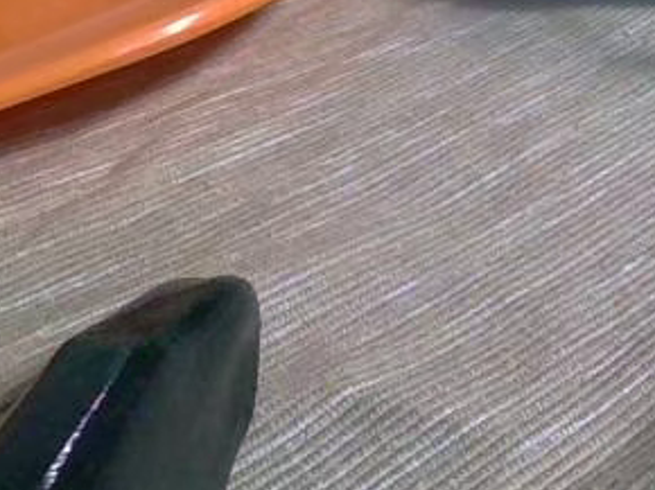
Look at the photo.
**Check whether the spot at pixel (100,339) lies at a greater depth than the spot at pixel (396,37).**
nope

**how far away is the spot at pixel (568,317) from the camera in this shot**
around 115 millimeters

**Report the depth value at the spot at pixel (369,217).**
around 131 millimeters

